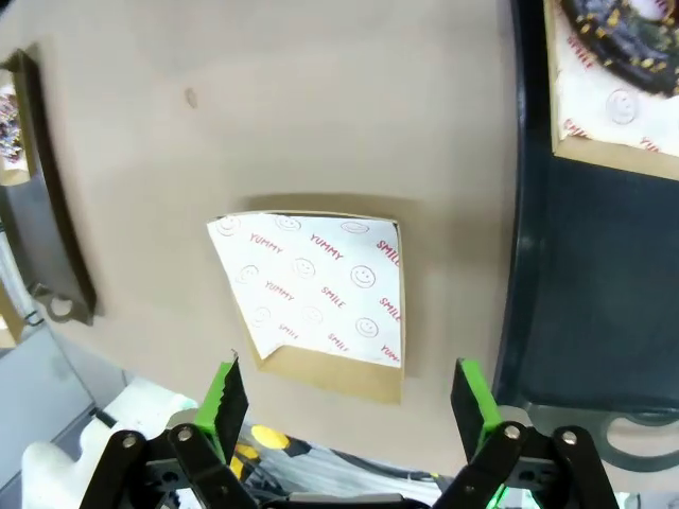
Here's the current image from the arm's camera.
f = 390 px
What's the camera's distance to the empty box at (317, 292)? Measure in cm. Roughly is fine. Roughly 28 centimeters.
Guess how far the spot at pixel (420, 253) is from the lens. Measure in cm. Roughly is fine. Estimated at 24 centimeters.
I'd like to know the distance between the spot at pixel (184, 86) and the empty box at (317, 292). Measure in cm. Roughly is fine. Somewhere around 19 centimeters.
How far does the spot at pixel (184, 86) lie from the point of view of this shot? Measure in cm. Roughly is fine. About 25 centimeters.
dist the spot at pixel (21, 170) to the spot at pixel (610, 256)? Measure in cm. Roughly is fine. About 62 centimeters.
So which is further, the spot at pixel (75, 268) or the spot at pixel (610, 256)? The spot at pixel (75, 268) is further.
